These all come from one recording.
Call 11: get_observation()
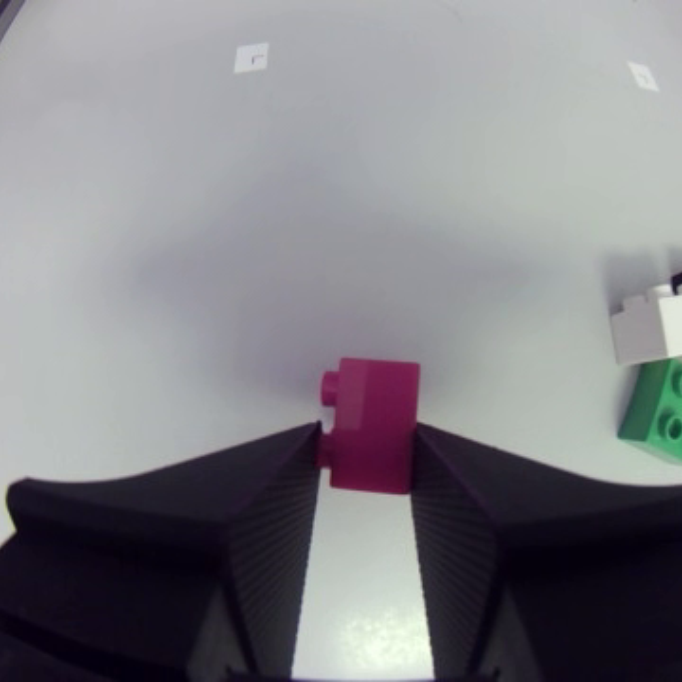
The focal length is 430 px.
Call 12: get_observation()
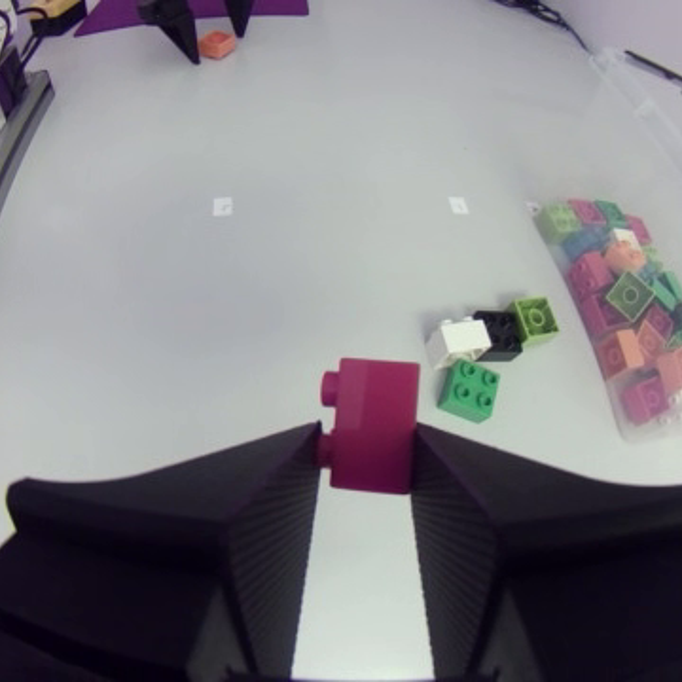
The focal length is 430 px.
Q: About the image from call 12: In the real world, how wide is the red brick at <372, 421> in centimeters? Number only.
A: 2.0
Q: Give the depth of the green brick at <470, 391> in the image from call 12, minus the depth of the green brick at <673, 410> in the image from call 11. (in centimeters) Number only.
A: 14.4
